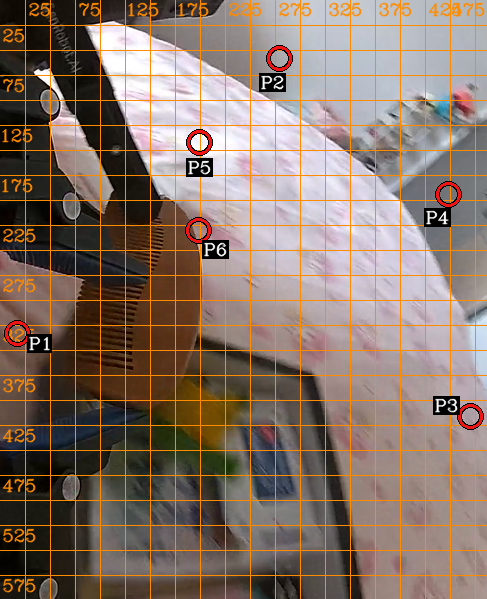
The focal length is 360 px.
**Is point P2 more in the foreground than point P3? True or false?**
False.

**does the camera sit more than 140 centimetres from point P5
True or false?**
False.

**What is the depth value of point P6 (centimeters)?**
~48.5 centimetres.

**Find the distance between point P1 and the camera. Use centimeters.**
~26.1 centimetres.

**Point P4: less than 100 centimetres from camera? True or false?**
False.

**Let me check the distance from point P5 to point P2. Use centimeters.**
~201.2 centimetres.

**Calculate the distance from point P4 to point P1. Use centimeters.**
~304.7 centimetres.

